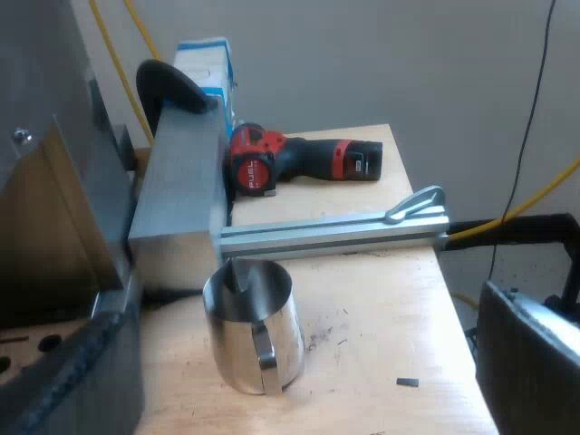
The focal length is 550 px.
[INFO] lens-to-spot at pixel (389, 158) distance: 73.1cm.
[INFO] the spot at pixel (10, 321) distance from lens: 48.2cm.
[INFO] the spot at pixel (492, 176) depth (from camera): 130.7cm.
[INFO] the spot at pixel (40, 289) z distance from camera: 50.4cm.
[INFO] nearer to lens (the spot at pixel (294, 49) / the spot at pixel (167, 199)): The spot at pixel (167, 199).
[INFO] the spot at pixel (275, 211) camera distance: 66.2cm.
